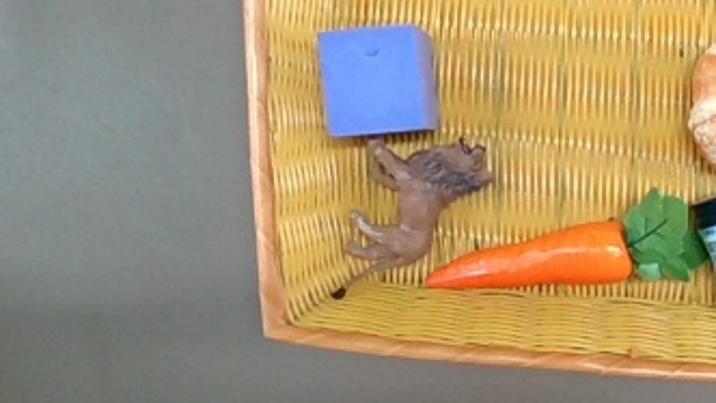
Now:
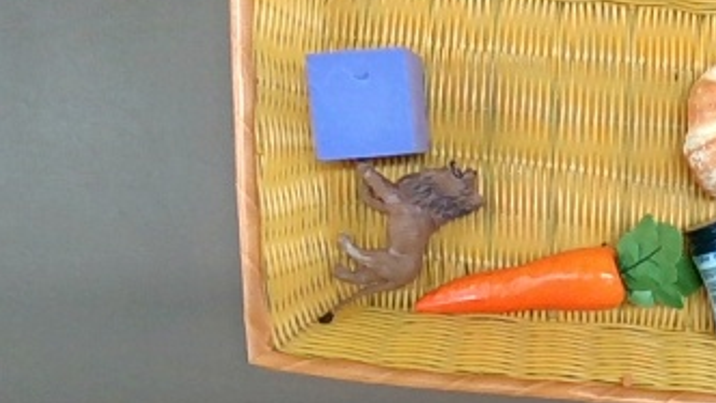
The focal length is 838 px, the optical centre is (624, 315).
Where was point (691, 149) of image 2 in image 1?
[696, 123]
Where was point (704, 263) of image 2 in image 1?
[709, 236]
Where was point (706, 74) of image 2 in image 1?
[710, 49]
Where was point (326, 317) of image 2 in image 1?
[339, 293]
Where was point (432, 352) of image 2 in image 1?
[443, 326]
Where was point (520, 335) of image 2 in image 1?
[529, 309]
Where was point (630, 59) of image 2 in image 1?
[636, 35]
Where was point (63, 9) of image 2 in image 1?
out of view
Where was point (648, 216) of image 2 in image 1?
[654, 190]
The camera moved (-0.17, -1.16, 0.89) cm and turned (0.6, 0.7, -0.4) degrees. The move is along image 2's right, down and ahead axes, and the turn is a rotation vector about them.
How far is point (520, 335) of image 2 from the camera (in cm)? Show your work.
Match in image 1: (529, 309)
Lens distortion: small
Without the rotation = (529, 309) rotated by (-0.6, -0.7, 0.4) degrees = (519, 317)
Disparity in y = 317 - 335 = -18 px
Pixels from centre = 317 - 315 = 2 px
Depth = (focal length · move down - pixels from centre · move ahead) / disparity = (838 · (-1.16) - 2 · 0.89) / (-18) = (-972.08 - 1.78) / (-18) = -973.86 / (-18) = 54.1 cm
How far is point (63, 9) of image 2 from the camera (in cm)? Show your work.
Match in image 1: out of view, so can't triangulate
Depth ≈ 53.9 cm
